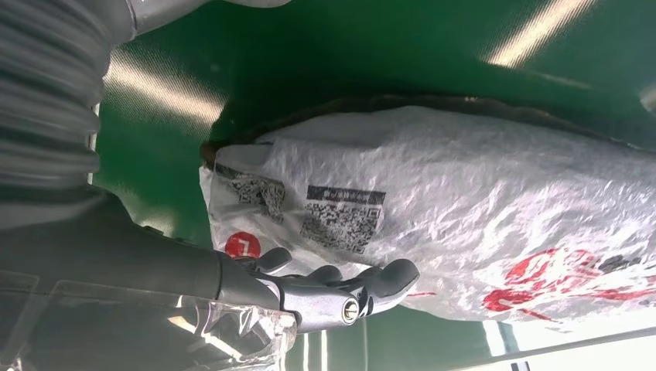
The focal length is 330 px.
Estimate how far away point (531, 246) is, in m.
0.091
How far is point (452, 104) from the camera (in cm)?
9.5
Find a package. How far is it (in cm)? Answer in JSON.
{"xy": [511, 202], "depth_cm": 8.4}
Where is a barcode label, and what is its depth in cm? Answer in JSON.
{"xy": [340, 222], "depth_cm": 8.6}
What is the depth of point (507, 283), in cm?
10.2
